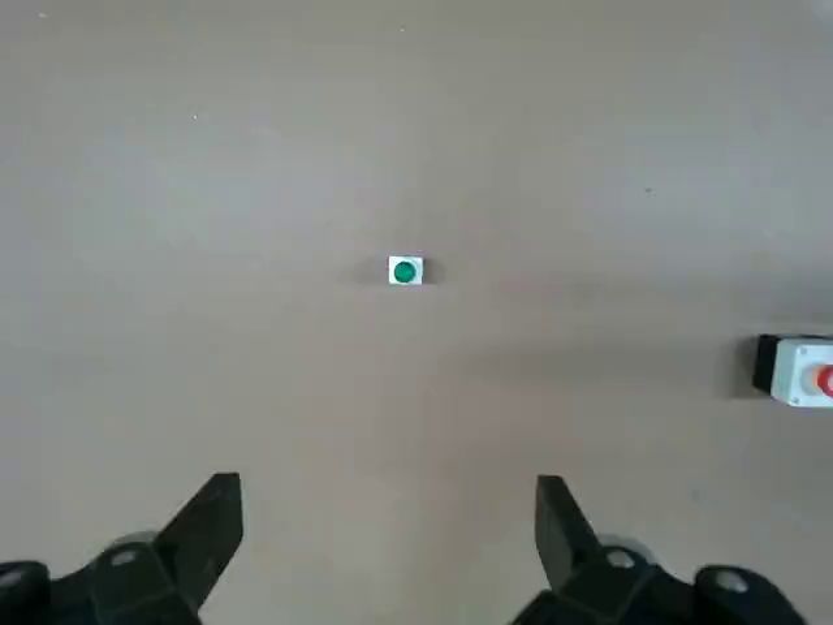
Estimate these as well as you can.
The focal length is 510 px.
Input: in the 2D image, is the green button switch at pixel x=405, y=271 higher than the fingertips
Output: yes
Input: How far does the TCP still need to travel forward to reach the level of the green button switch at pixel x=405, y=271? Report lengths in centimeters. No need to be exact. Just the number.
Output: 41
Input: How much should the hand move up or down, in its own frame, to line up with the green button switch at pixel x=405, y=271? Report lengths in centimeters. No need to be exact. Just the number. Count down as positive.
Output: -5
